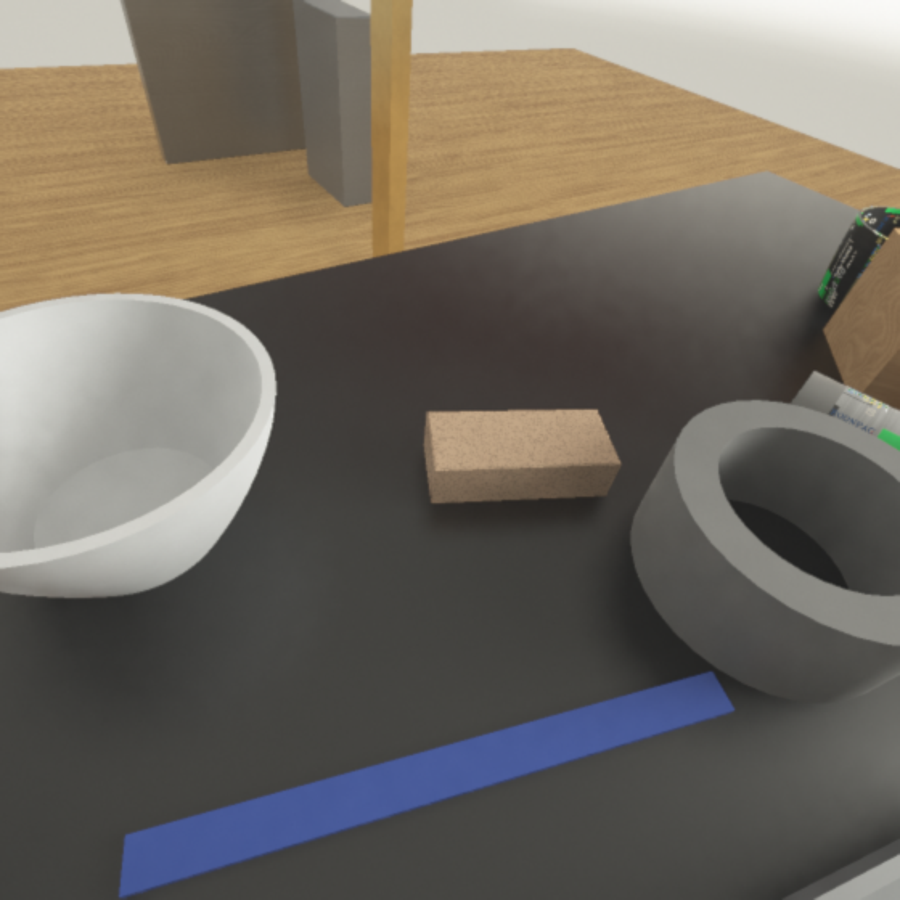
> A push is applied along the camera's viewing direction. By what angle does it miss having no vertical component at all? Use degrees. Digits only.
46
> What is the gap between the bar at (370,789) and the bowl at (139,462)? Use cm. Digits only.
6.7
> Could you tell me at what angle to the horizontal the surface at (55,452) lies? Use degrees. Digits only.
62
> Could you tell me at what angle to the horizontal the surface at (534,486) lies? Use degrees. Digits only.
90
